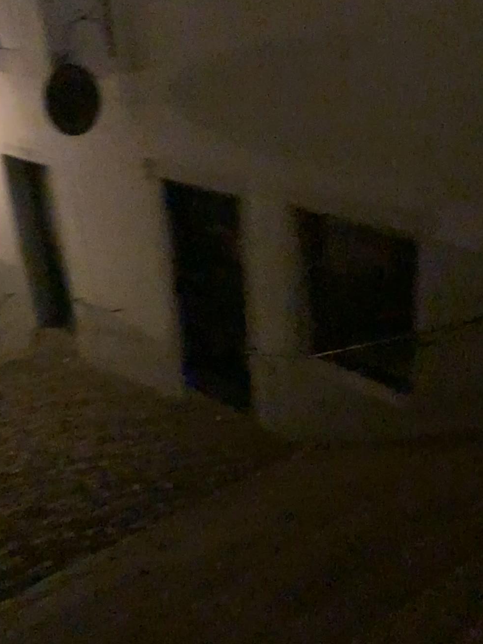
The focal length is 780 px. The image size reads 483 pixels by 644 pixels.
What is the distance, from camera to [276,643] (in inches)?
114

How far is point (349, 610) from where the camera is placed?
2960 millimetres

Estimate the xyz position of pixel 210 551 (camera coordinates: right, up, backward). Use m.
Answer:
(-0.17, -1.28, -4.37)

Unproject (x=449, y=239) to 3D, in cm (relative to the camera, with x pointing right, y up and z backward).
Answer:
(125, 50, -472)

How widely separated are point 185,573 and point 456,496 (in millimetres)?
1474

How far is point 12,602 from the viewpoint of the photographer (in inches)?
186

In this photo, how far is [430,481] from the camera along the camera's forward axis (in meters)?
4.30

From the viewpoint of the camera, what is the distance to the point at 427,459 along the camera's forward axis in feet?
15.7

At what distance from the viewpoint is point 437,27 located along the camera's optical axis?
4.28 metres

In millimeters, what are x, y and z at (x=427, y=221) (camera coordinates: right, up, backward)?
(1145, 622, -4841)

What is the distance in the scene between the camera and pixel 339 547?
3.72 meters

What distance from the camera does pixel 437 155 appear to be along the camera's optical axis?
4.57 metres

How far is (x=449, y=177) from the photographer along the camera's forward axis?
15.0 ft
